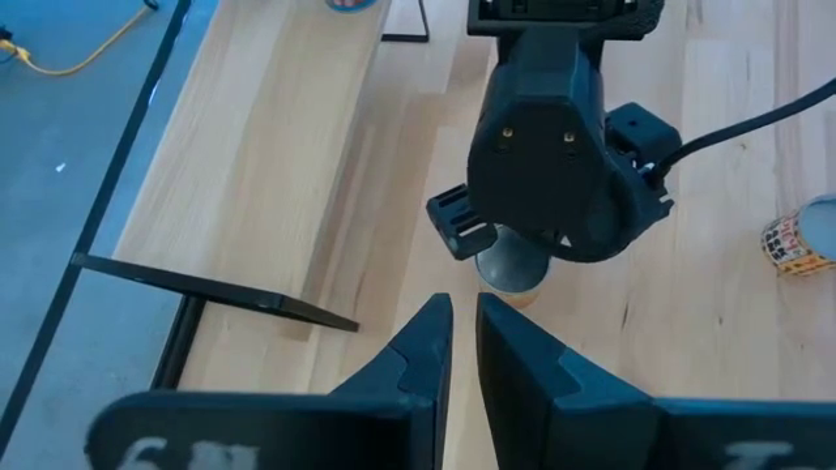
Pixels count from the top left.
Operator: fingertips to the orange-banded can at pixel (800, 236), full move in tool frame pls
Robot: Right 336 millimeters, down 74 millimeters, forward 266 millimeters
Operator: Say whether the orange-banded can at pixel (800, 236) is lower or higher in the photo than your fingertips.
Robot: Higher
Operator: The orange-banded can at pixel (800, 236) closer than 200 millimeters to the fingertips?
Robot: No
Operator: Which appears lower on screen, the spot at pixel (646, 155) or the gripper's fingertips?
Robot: The gripper's fingertips
